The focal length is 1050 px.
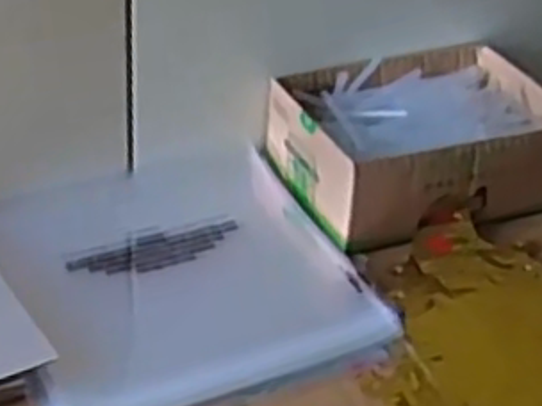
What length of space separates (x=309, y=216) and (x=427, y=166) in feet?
0.290

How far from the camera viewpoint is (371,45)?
2.804 ft

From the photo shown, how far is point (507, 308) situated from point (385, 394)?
100 millimetres

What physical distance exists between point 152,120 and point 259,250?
173 mm

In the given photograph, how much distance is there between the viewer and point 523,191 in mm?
725

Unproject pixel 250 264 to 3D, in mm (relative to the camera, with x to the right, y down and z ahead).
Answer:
(-13, 40, 678)

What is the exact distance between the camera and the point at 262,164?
76.2cm

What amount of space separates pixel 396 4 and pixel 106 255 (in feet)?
1.111

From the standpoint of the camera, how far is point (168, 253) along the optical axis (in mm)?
676

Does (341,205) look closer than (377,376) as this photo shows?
No

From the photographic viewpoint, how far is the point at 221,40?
2.660 feet

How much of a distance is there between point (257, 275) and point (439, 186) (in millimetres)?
134

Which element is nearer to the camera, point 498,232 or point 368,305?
point 368,305

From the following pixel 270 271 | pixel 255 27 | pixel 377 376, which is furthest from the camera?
pixel 255 27

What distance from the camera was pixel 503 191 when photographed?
71.7 centimetres

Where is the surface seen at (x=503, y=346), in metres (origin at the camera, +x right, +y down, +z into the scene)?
(0.138, 0.085, 0.619)

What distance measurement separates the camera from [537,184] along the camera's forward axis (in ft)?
2.376

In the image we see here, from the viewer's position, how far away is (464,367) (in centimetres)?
62.0

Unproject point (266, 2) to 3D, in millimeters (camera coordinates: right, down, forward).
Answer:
(-3, -155, 810)

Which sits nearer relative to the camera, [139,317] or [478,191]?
[139,317]

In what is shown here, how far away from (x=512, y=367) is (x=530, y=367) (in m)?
0.010

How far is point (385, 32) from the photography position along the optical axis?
2.802 feet

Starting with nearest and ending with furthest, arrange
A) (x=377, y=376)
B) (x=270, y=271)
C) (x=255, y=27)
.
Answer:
(x=377, y=376), (x=270, y=271), (x=255, y=27)
